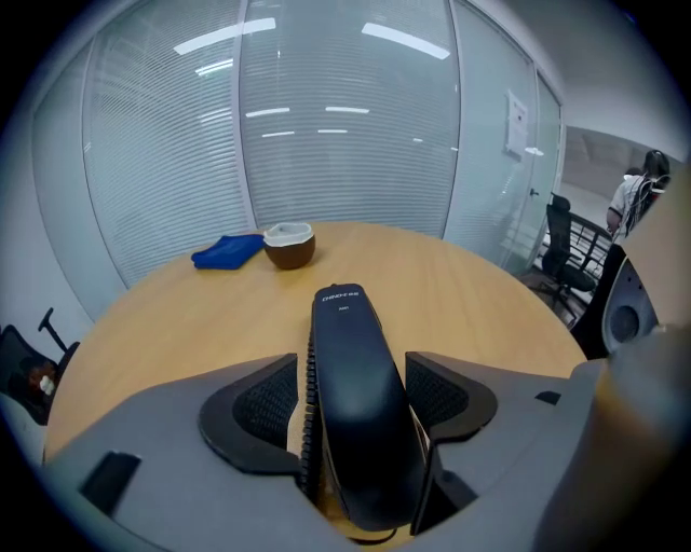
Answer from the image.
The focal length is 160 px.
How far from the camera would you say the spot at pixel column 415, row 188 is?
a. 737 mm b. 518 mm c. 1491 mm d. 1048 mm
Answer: a
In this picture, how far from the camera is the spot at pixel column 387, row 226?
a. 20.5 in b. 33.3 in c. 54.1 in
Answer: a
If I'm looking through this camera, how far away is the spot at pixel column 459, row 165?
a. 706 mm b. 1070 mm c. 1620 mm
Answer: a
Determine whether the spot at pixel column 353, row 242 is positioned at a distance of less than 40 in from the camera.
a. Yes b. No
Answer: a
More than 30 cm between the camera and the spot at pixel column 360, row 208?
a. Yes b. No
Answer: a
